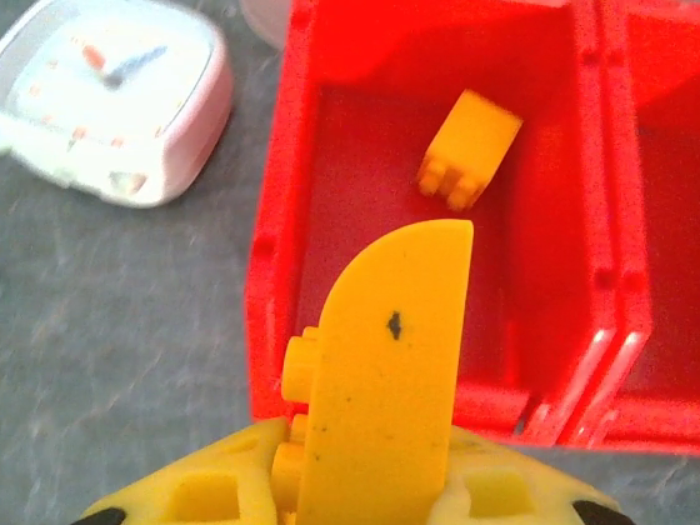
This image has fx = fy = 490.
farther item, the point at 635,335 vs the white clock-like gadget at 103,90 = the white clock-like gadget at 103,90
the flat yellow lego at 389,365 observed depth = 0.064 meters
depth reading for the point at 74,180 = 0.216 meters
lens-to-point at 499,351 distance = 0.227 meters
further back: the point at 460,251 or the point at 196,156 = the point at 196,156
straight-line distance the white clock-like gadget at 103,90 to the flat yellow lego at 389,365 = 0.212 meters
distance camera to the point at 96,296 = 0.226 meters
